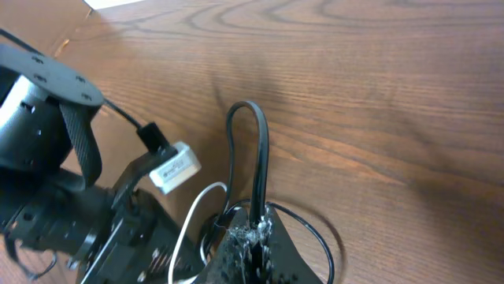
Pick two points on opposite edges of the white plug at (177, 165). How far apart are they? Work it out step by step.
Physical size ≈ 4.1 cm
Opposite edges: (157, 186), (191, 151)
Size in the image = √((191 - 157)² + (186 - 151)²) = 49 px
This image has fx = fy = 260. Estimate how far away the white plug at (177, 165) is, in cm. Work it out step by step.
Depth = focal length × physical size / size in the image = 260 × 4.1 / 49 = 21.8 cm
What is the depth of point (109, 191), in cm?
21.2
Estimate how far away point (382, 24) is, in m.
0.324
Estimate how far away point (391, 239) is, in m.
0.220
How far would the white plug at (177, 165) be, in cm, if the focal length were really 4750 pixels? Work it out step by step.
Depth = focal length × physical size / size in the image = 4750 × 4.1 / 49 = 397.4 cm
